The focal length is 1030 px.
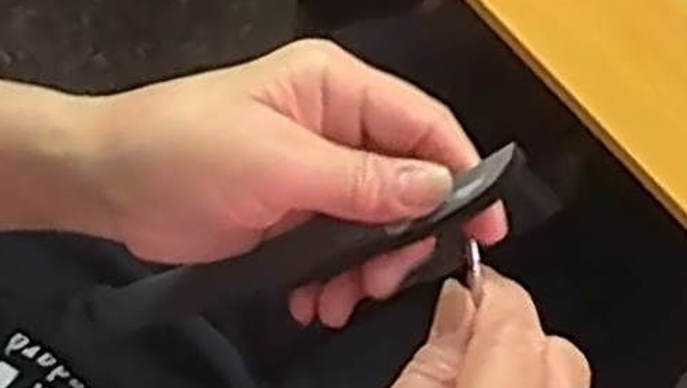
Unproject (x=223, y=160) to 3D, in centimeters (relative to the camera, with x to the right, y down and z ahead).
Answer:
(-3.6, -1.0, 30.3)

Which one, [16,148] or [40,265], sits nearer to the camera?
[16,148]

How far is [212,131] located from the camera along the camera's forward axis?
0.30 meters

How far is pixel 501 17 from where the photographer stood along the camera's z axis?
0.46 metres

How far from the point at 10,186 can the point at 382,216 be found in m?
0.12

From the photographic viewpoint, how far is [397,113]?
329 millimetres

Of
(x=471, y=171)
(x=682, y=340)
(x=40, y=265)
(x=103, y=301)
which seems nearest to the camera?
(x=471, y=171)

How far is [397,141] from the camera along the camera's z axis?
330mm

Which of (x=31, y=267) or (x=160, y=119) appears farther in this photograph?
(x=31, y=267)

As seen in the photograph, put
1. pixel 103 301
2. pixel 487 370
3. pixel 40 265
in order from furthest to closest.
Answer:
pixel 40 265 > pixel 103 301 > pixel 487 370

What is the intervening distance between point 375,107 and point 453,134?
0.03 metres

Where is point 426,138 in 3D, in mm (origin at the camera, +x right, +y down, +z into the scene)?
(26, -17, 330)

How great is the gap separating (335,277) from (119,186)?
79 mm

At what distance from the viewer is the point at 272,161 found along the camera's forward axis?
0.31 metres

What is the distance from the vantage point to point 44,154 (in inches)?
12.57

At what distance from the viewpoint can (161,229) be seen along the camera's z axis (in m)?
0.33

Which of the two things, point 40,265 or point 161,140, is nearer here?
point 161,140

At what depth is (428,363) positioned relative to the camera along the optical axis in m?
0.31

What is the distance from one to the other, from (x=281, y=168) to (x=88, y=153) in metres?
0.06

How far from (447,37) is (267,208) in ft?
1.33

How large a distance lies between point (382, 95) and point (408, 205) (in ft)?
0.12

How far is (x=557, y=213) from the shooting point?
2.111 ft

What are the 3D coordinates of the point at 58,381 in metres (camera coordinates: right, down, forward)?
(-0.119, 0.079, 0.424)
